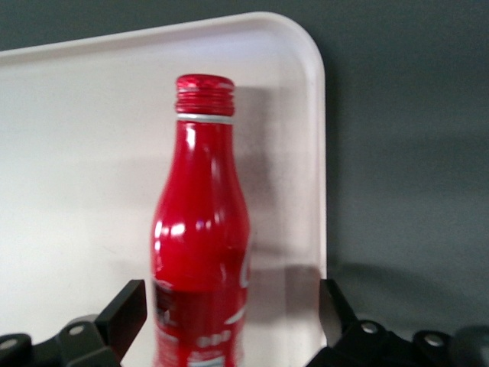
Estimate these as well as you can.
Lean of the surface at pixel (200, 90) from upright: 71°
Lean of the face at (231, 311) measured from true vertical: 32°
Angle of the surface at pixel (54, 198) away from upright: 89°
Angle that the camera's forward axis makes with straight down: 16°
